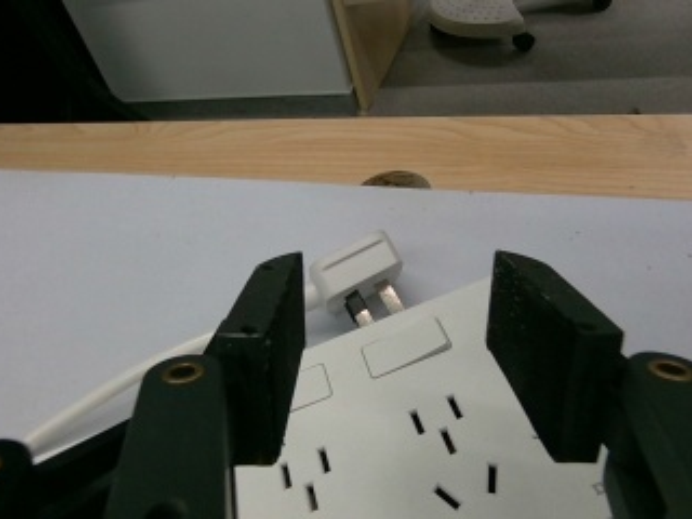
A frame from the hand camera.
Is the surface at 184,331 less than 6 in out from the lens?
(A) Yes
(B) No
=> (B) No
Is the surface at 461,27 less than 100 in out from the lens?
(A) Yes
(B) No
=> (A) Yes
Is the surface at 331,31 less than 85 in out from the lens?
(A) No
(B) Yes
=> (B) Yes
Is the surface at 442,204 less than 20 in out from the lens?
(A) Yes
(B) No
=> (A) Yes
